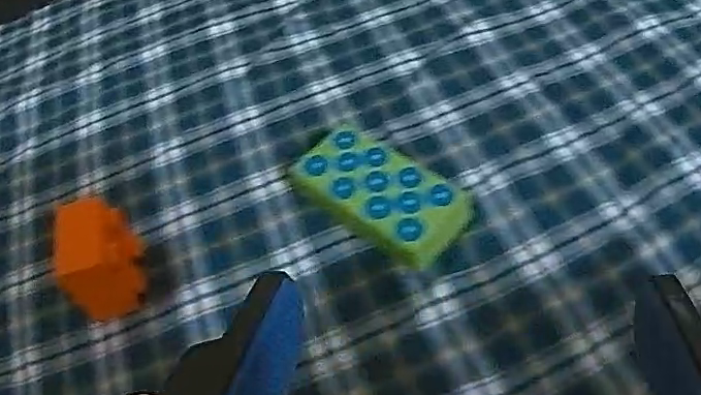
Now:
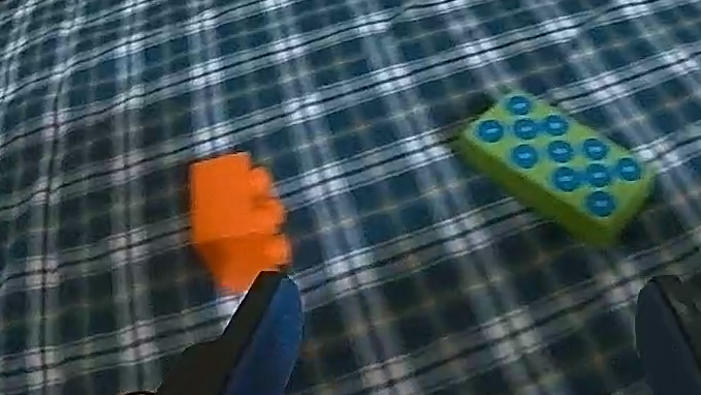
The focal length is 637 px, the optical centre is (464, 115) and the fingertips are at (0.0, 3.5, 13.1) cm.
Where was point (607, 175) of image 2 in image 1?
[418, 201]
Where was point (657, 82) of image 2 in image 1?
[491, 107]
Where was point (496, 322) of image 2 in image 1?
[316, 341]
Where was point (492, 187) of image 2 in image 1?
[323, 217]
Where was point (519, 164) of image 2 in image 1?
[338, 196]
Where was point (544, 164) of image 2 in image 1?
[360, 195]
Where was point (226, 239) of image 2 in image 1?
[76, 273]
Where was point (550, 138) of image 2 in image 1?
[369, 169]
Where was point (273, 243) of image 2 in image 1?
[124, 274]
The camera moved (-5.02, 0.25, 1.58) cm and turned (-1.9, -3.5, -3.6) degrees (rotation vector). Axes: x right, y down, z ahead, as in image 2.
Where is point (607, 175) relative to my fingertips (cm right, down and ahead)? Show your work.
Match in image 1: (418, 201)
Lens distortion: small
Without the rotation = (418, 201) rotated by (1.9, 3.5, 3.6) degrees = (452, 178)
Parallax in x = 452 − 607 = -155 px
Pixels from centre = 452 − 464 = -12 px
Depth = (focal length × move right − pixels from centre × move ahead) / parallax = (637 × (-5.02) − (-12) × 1.58) / (-155) = (-3197.74 − (-18.96)) / (-155) = -3178.78 / (-155) = 20.5 cm
Right of the camera = (x − centre x) × depth / focal length = (607 − 464) × 20.5 / 637 = 4.6 cm
Down from the camera = (y − centre y) × depth / focal length = (175 − 115) × 20.5 / 637 = 1.9 cm
Offset = (right, down, depth) − fingertips = (4.6, 1.9, 20.5) − (0.0, 3.5, 13.1) = (4.6, -1.6, 7.4) cm
Between the fingers? no
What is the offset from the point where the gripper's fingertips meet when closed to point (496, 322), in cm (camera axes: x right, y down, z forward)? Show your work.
Match in image 1: (316, 341)
Lens distortion: too large to triangulate
Estimated depth ≈ 18.2 cm
Right of the camera ≈ 0.9 cm
Down from the camera ≈ 6.1 cm
Offset = (right, down, depth) − fingertips = (0.9, 6.1, 18.2) − (0.0, 3.5, 13.1) = (0.9, 2.6, 5.1) cm
Between the fingers? no
